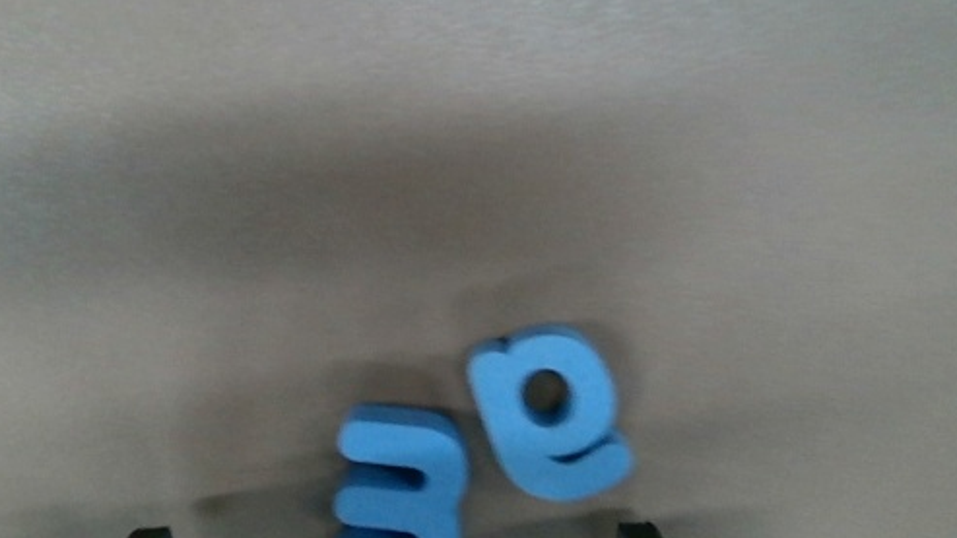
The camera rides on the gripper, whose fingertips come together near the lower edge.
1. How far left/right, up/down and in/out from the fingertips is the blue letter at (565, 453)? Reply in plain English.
To land the fingertips on the blue letter at (565, 453), translate the gripper 1.2 inches right, 1.1 inches up and 1.0 inches back.
